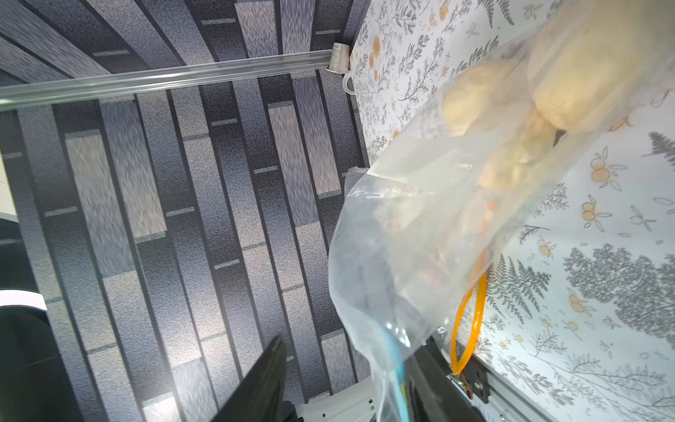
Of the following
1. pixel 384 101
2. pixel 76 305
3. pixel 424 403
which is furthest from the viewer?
pixel 76 305

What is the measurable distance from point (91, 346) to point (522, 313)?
1.006m

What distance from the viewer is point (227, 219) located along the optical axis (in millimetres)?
712

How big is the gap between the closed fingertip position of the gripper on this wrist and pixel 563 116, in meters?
0.214

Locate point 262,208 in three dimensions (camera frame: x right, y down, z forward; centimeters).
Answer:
(-24.3, -1.2, 73.3)

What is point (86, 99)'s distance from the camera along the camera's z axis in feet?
2.101

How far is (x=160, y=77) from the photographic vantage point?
657 mm

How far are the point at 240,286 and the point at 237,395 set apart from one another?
73.0 cm

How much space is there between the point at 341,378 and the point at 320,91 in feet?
2.897

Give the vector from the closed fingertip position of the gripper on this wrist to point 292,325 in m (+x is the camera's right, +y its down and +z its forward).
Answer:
(-0.154, 0.285, 0.659)

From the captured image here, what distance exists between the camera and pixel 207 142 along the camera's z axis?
0.701 meters

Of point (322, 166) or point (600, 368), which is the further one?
point (322, 166)

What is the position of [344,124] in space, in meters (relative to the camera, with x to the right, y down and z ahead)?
(0.011, -0.272, 0.784)

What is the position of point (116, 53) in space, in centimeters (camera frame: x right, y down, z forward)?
(-53.5, -35.4, 56.3)

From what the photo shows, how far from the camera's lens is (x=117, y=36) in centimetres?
52.0

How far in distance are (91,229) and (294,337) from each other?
0.637 m

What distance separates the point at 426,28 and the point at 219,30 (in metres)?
0.491

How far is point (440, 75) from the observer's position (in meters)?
0.373

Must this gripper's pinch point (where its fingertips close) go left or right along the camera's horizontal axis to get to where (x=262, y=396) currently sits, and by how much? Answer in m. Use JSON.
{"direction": "left", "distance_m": 0.025}

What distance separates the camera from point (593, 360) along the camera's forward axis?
24.7 cm

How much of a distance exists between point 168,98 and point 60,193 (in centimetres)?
36.5

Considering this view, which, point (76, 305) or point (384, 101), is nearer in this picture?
point (384, 101)

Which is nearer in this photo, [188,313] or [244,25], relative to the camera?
[244,25]

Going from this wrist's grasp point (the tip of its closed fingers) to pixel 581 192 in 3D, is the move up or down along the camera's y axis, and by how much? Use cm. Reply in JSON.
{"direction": "up", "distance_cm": 6.9}

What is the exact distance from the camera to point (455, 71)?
342mm

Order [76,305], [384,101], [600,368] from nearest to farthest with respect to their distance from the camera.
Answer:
[600,368] → [384,101] → [76,305]

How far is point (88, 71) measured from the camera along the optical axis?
59.6 cm
